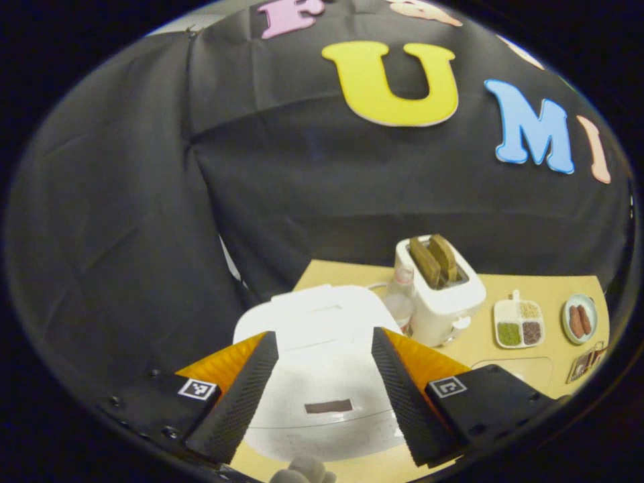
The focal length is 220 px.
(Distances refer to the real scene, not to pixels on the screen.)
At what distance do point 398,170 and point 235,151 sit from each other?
13.89 inches

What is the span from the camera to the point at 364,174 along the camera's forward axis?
1.254 feet

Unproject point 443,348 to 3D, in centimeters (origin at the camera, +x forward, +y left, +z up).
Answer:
(34.6, -25.6, -25.5)

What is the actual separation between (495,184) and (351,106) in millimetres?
321

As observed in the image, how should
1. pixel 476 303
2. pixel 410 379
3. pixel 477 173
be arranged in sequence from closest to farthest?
1. pixel 410 379
2. pixel 476 303
3. pixel 477 173

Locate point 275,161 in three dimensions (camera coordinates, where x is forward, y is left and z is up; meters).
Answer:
(0.414, 0.098, 0.191)

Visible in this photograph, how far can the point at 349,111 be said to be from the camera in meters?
0.317

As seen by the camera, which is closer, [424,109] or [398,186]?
[424,109]

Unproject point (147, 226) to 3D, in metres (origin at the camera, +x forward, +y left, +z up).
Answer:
(0.434, 0.469, 0.048)

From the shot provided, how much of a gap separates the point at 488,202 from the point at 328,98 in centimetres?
38.6

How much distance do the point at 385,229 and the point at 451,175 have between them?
189 mm

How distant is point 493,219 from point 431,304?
260 millimetres

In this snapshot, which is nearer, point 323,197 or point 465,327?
point 465,327

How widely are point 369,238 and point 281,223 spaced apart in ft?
0.683

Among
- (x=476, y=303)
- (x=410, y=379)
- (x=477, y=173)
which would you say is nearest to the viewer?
(x=410, y=379)

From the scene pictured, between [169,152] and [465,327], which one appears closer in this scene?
[465,327]

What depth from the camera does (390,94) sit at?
0.271 m

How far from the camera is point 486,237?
0.375m

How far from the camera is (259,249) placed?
0.570m

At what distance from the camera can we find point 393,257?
0.486m

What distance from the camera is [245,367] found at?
8.9 cm

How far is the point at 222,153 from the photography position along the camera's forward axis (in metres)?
0.429

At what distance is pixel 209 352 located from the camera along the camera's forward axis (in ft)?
1.996
